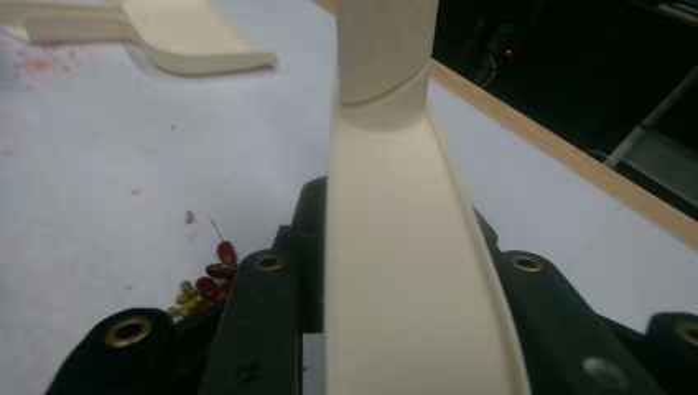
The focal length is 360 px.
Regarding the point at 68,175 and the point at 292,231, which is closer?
the point at 292,231

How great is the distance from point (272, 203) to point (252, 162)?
0.04 m

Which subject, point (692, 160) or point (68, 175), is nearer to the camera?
point (68, 175)

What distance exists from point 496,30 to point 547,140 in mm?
1430

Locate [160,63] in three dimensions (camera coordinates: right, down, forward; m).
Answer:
(-0.148, -0.105, 0.280)

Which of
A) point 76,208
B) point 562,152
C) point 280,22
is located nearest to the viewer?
point 76,208

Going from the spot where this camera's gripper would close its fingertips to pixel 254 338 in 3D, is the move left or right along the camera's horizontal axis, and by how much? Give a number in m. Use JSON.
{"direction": "left", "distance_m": 0.023}

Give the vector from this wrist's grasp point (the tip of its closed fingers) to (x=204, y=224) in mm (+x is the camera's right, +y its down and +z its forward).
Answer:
(-84, 8, 76)

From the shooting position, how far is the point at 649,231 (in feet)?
0.90

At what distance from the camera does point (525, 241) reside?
0.23m

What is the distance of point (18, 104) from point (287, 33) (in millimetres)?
255

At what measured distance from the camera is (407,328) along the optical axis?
0.209ft

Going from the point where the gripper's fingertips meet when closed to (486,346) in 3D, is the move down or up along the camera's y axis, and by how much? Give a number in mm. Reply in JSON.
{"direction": "down", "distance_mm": 19}

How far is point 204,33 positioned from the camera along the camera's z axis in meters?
0.35

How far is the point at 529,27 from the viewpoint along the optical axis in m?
1.52

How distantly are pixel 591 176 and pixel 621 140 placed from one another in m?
1.30

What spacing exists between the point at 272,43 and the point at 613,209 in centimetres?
34.7

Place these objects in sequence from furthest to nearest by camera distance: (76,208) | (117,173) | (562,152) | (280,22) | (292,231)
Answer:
(280,22) > (562,152) > (117,173) > (76,208) > (292,231)

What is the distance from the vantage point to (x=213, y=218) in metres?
0.19

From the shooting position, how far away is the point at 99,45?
292mm

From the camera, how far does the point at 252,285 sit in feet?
0.22

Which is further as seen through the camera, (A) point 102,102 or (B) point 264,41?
(B) point 264,41

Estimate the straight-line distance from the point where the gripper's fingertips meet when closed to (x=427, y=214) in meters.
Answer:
0.03

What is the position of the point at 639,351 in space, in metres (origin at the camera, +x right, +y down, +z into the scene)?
(0.051, 0.027, 0.063)

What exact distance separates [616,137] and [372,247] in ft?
5.37

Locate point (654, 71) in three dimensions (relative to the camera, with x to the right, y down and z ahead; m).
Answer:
(1.034, -0.425, 1.201)

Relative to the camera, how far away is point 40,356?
0.428 feet
